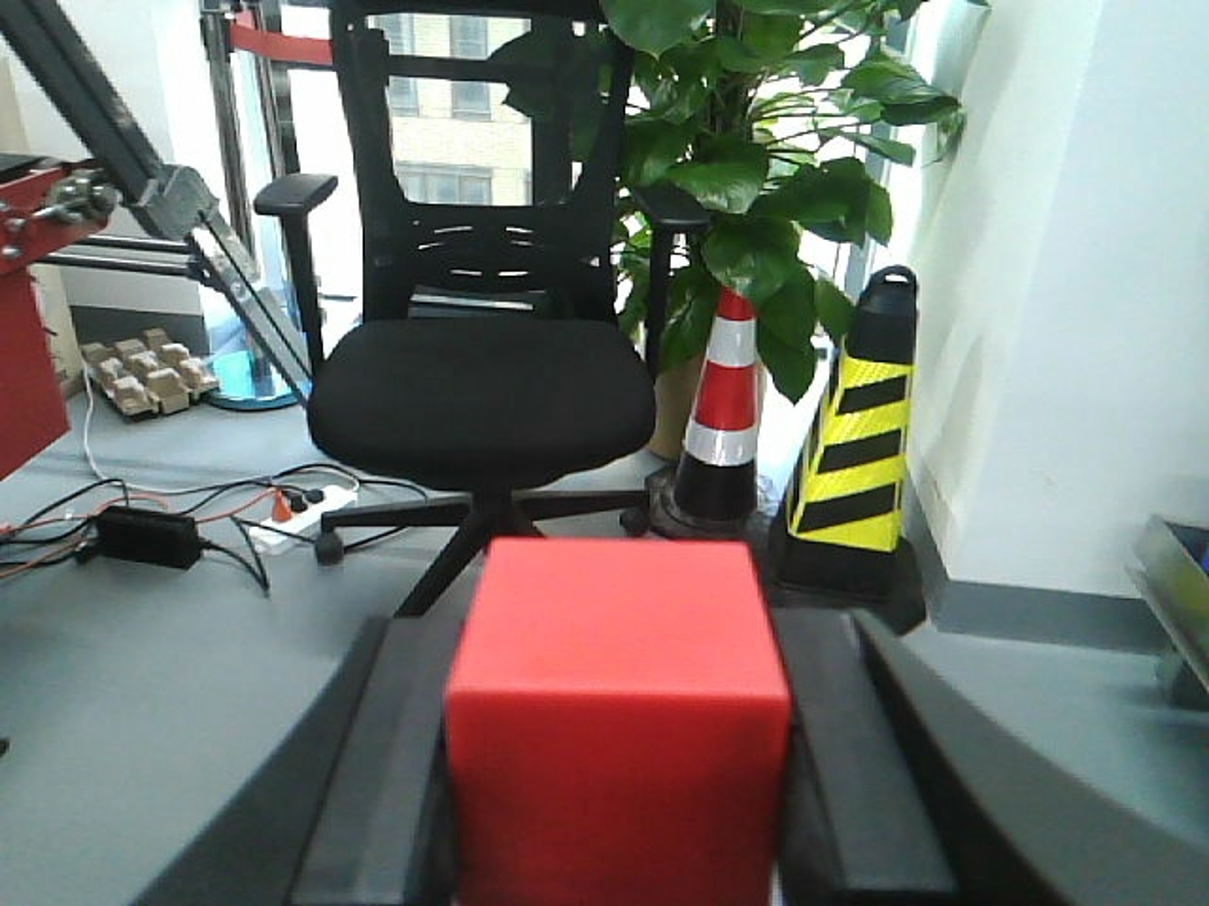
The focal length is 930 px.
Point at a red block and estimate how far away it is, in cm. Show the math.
Pixel: (618, 693)
Edge pixels: (446, 722), (786, 722)
Size in pixels = 786 - 446 = 340 px
Physical size ≈ 3.0 cm
Depth = focal length × physical size / size in pixels = 930 × 3.0 / 340 = 8.2 cm
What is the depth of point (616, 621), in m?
0.091
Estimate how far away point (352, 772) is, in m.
0.079
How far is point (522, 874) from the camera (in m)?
0.090
